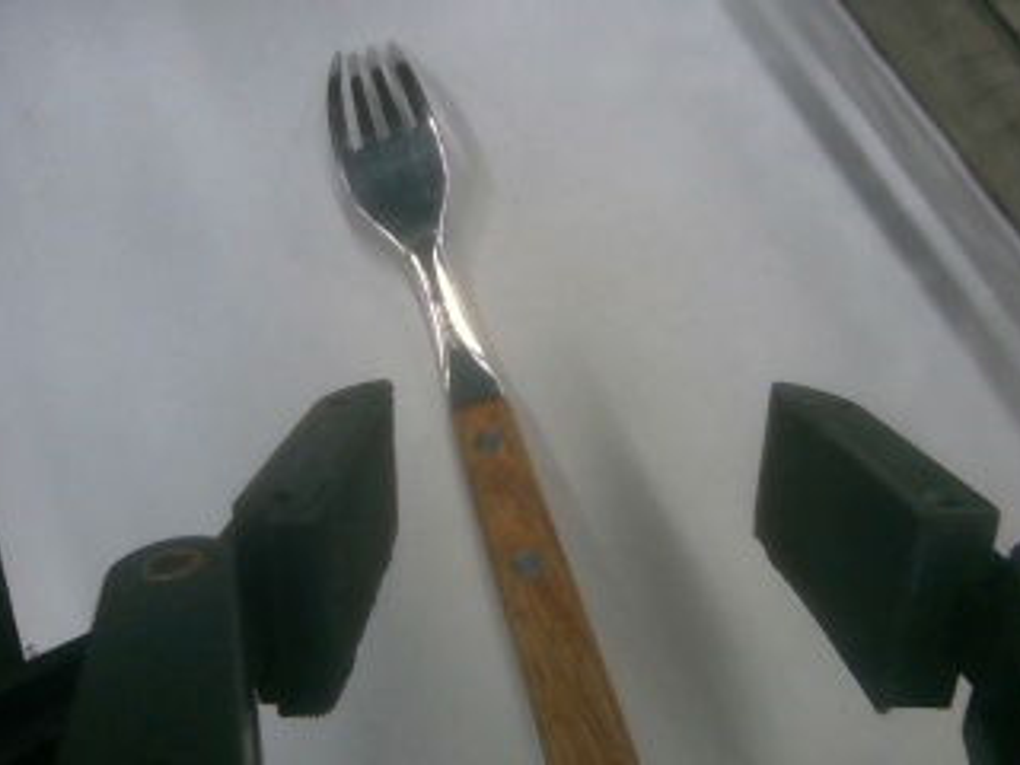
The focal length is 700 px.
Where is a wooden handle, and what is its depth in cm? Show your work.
Pixel: (575, 706)
Edge pixels: (503, 600), (573, 576)
Size in pixels = sqrt((573 - 503)^2 + (600 - 576)^2) = 74 px
Actual size ≈ 1.4 cm
Depth = focal length * actual size / size in pixels = 700 * 1.4 / 74 = 13.2 cm
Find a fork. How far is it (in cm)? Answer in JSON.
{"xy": [384, 122], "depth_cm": 16.2}
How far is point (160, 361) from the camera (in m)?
0.167
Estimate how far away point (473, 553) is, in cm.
15.0
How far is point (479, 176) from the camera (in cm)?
17.2
